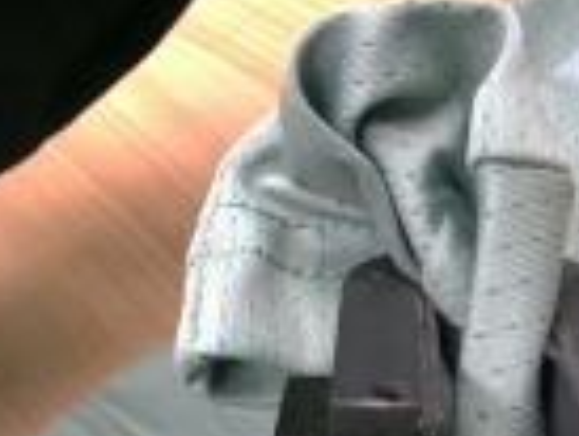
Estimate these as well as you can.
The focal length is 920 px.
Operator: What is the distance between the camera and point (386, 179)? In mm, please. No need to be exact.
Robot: Close to 108mm.
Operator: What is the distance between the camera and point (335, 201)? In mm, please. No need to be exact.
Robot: Close to 113mm.
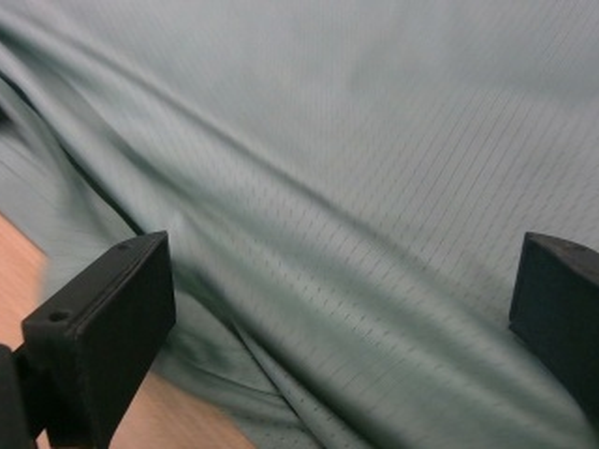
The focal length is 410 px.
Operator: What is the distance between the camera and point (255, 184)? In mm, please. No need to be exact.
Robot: Close to 130mm.
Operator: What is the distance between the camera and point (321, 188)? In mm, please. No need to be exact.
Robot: Close to 127mm.
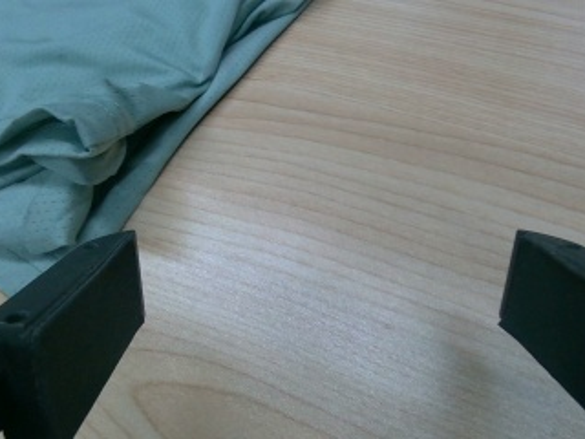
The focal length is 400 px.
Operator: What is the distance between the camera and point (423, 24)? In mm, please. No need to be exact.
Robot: Close to 186mm.
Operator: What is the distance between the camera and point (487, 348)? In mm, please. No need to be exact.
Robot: Close to 112mm.
